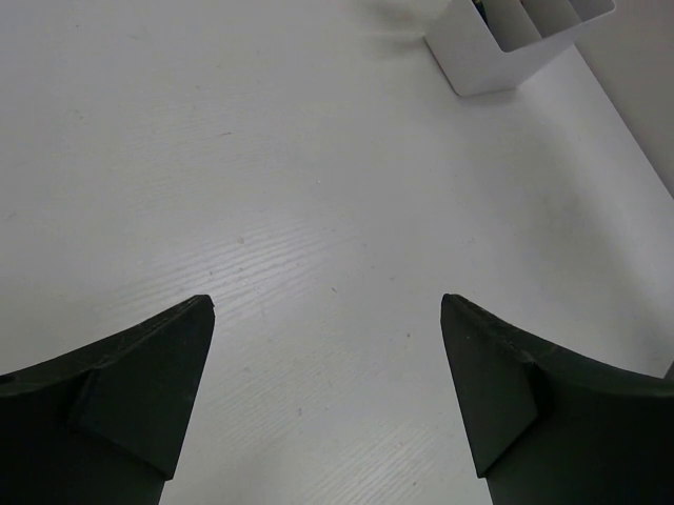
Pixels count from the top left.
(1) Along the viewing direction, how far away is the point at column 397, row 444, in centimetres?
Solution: 29.8 cm.
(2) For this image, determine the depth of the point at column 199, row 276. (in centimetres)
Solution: 27.3 cm.
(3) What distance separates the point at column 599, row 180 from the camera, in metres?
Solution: 0.581 m.
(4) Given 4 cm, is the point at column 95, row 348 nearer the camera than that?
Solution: No.
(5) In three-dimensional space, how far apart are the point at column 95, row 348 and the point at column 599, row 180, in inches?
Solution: 26.0 in.
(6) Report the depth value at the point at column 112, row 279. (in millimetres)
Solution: 248 mm.
